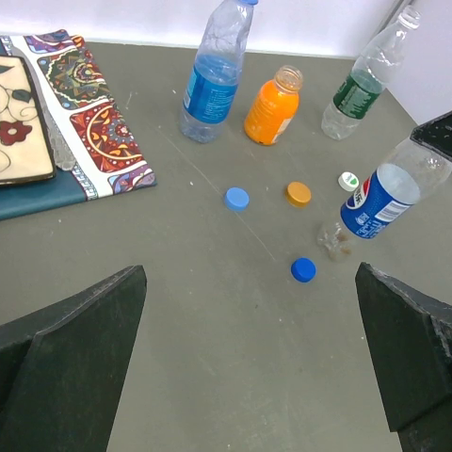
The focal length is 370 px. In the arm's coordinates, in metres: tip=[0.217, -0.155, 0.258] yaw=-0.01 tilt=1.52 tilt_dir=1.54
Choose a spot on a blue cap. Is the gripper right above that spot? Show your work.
Blue cap: pixel (303, 268)
Where the gripper would land: (156, 400)
Error right in the image ≈ 0.158 m
Error up in the image ≈ 0.166 m
Image right, in the arm's axes = (cos(yaw), sin(yaw)) = (cos(-0.01), sin(-0.01)) = (1.000, -0.010)
Image up, in the arm's axes = (-sin(yaw), cos(yaw)) = (0.010, 1.000)
Move = error right × image right + error up × image up = 0.158 × (1.000, -0.010) + 0.166 × (0.010, 1.000) = (0.160, 0.164) m
New position = tip + move = (0.217, -0.155) + (0.160, 0.164) = (0.377, 0.009) m
Length of the move = √(0.160² + 0.164²) = 0.229 m
Lined up (within 0.02 m)? 0.229 ≥ 0.02, so no
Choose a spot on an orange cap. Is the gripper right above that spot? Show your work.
Orange cap: pixel (297, 192)
Where the gripper would land: (156, 400)
Error right in the image ≈ 0.157 m
Error up in the image ≈ 0.292 m
Image right, in the arm's axes = (cos(yaw), sin(yaw)) = (cos(-0.01), sin(-0.01)) = (1.000, -0.010)
Image up, in the arm's axes = (-sin(yaw), cos(yaw)) = (0.010, 1.000)
Move = error right × image right + error up × image up = 0.157 × (1.000, -0.010) + 0.292 × (0.010, 1.000) = (0.160, 0.290) m
New position = tip + move = (0.217, -0.155) + (0.160, 0.290) = (0.377, 0.135) m
Length of the move = √(0.160² + 0.290²) = 0.331 m
Lined up (within 0.02 m)? 0.331 ≥ 0.02, so no
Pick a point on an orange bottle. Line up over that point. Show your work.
Orange bottle: pixel (274, 107)
Where the gripper would land: (156, 400)
Error right in the image ≈ 0.097 m
Error up in the image ≈ 0.382 m
Image right, in the arm's axes = (cos(yaw), sin(yaw)) = (cos(-0.01), sin(-0.01)) = (1.000, -0.010)
Image up, in the arm's axes = (-sin(yaw), cos(yaw)) = (0.010, 1.000)
Move = error right × image right + error up × image up = 0.097 × (1.000, -0.010) + 0.382 × (0.010, 1.000) = (0.101, 0.381) m
New position = tip + move = (0.217, -0.155) + (0.101, 0.381) = (0.318, 0.226) m
Length of the move = √(0.101² + 0.381²) = 0.394 m
Lined up already (within 0.02 m)? 0.394 ≥ 0.02, so no
